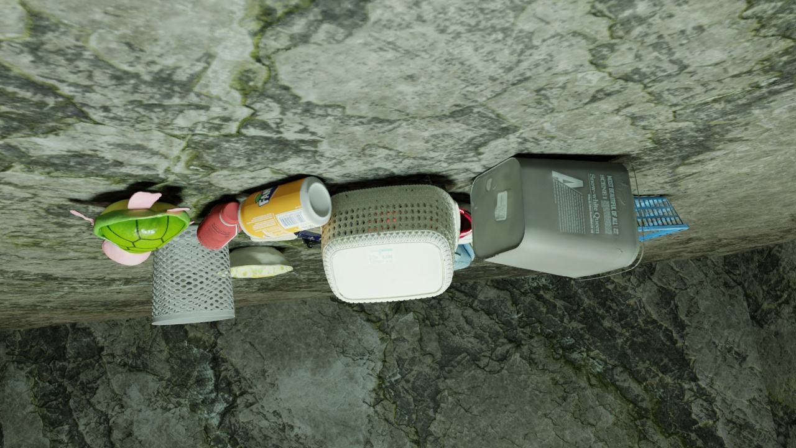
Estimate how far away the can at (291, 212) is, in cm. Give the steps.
Edge pixels: (239, 225), (330, 199)
True size across the view ≈ 15.2 cm
Apparent size = √((330 - 239)² + (225 - 199)²) = 95 px
Focal length ≈ 570 px
Depth = focal length · true size / apparent size = 570 · 15.2 / 95 = 91.2 cm
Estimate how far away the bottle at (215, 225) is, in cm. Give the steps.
Edge pixels: (239, 203), (200, 243)
True size across the view ≈ 9.8 cm
Apparent size = √((239 - 200)² + (243 - 203)²) = 56 px
Depth = focal length · true size / apparent size = 570 · 9.8 / 56 = 99.8 cm
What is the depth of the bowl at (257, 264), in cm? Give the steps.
Edge pixels: (230, 270), (293, 268)
True size across the view ≈ 16.1 cm
Apparent size = √((293 - 230)² + (270 - 268)²) = 63 px
Depth = focal length · true size / apparent size = 570 · 16.1 / 63 = 145.7 cm
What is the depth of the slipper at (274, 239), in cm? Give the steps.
Edge pixels: (250, 239), (297, 236)
True size across the view ≈ 9.1 cm
Apparent size = √((297 - 250)² + (239 - 236)²) = 47 px
Depth = focal length · true size / apparent size = 570 · 9.1 / 47 = 110.4 cm
